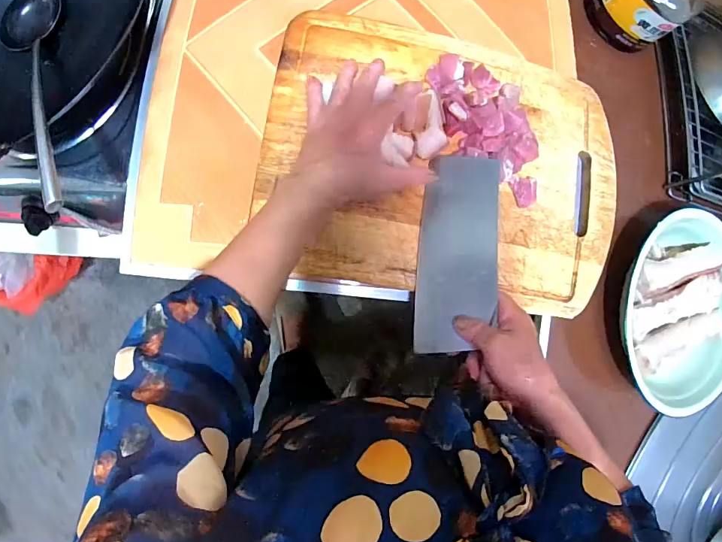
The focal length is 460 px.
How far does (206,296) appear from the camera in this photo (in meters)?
0.310

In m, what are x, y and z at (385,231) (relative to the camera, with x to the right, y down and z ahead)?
(0.024, -0.038, 0.453)

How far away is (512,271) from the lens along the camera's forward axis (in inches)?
18.29

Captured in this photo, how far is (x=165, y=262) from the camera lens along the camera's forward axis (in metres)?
0.439

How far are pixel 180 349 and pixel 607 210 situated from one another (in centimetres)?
46.7

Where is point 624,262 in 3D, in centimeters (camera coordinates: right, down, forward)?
(33.0, -1.6, 51.3)

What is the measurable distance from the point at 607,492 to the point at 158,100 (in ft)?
1.717

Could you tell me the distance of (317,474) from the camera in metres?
0.225

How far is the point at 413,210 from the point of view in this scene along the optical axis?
0.457 metres

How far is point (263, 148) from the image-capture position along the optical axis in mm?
430

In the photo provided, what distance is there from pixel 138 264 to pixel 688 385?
66.5 centimetres

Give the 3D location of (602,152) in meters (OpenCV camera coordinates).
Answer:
(0.285, -0.141, 0.480)

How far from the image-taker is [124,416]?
0.797 feet

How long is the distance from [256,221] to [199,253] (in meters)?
0.115

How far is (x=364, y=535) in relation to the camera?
185mm

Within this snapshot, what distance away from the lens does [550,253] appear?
0.472 meters

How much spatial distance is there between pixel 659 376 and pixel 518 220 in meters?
0.268
